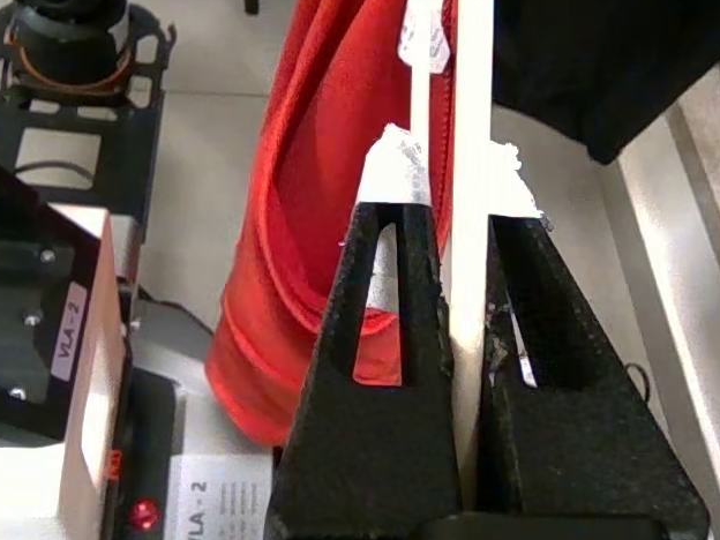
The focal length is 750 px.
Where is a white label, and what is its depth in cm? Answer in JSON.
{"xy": [67, 342], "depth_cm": 30.3}
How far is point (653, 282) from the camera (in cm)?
116.1
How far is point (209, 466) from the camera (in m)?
0.727
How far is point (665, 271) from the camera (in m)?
1.164
